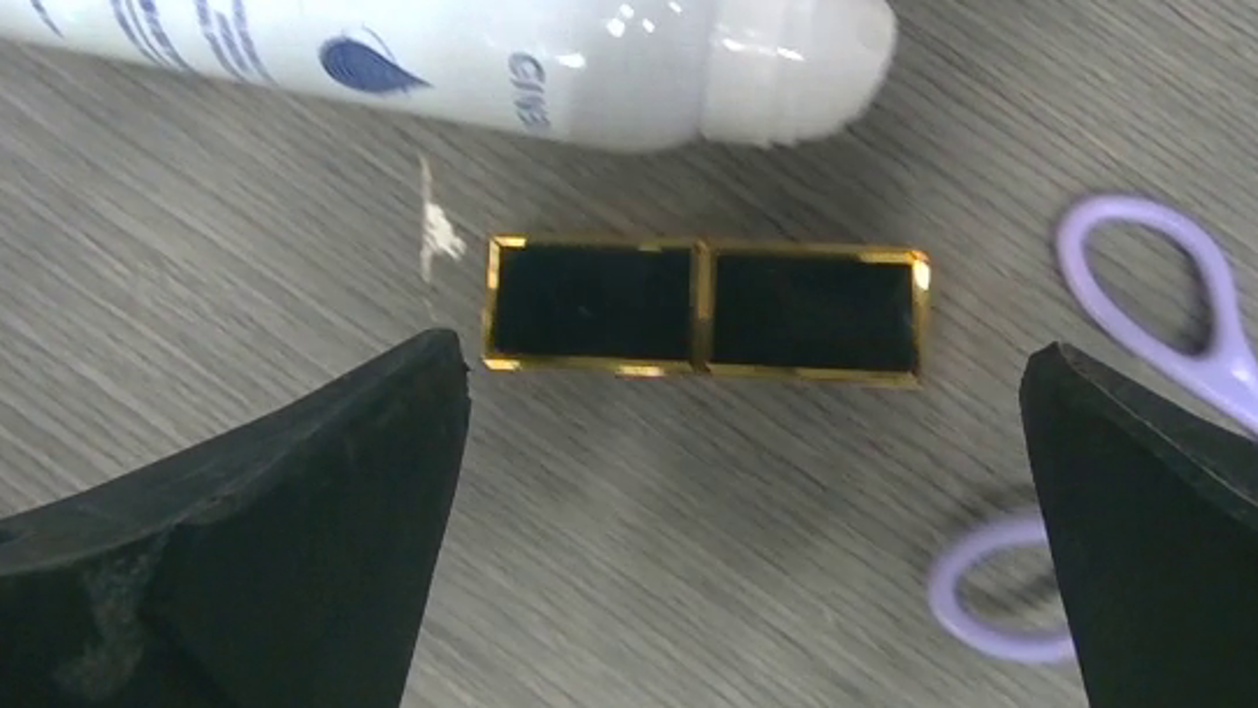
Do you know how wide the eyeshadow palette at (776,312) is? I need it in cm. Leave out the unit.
2.1
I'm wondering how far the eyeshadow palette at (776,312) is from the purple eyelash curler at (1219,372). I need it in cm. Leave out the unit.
8.0
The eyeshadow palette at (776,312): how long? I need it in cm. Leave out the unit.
7.4
